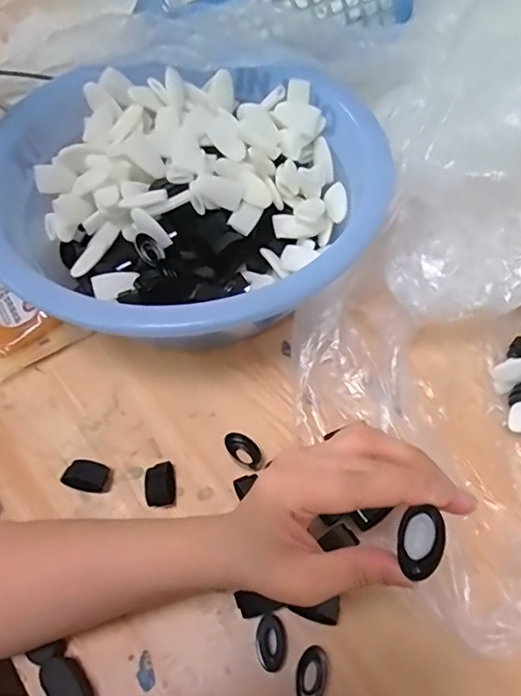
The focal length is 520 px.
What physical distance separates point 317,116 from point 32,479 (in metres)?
0.415

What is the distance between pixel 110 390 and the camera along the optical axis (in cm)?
44.8

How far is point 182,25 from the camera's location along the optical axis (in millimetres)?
501

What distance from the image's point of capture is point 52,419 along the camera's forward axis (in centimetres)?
44.0

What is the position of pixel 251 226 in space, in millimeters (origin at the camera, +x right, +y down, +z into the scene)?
(-8, -117, 506)

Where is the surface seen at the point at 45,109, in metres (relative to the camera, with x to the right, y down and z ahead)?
(-0.201, -0.223, 0.505)

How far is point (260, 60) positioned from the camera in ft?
1.765

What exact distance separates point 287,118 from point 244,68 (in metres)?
0.073

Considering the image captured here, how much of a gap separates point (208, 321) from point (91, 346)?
16.9 cm

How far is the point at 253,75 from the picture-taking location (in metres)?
0.543

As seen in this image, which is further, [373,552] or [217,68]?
[217,68]

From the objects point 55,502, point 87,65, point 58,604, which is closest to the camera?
point 58,604

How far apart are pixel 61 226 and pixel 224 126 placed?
0.599 ft

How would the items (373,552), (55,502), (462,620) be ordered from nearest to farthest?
(373,552) < (462,620) < (55,502)

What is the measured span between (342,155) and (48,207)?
279mm

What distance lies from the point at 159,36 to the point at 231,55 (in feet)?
0.228

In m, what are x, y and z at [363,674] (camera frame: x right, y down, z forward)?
(0.068, 0.214, 0.324)

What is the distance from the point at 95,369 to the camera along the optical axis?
46.4cm

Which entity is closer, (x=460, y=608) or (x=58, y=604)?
(x=58, y=604)

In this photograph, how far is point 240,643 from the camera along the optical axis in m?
0.334

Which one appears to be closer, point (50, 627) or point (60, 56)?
point (50, 627)

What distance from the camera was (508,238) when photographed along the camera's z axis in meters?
0.405

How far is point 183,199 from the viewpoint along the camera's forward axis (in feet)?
1.608
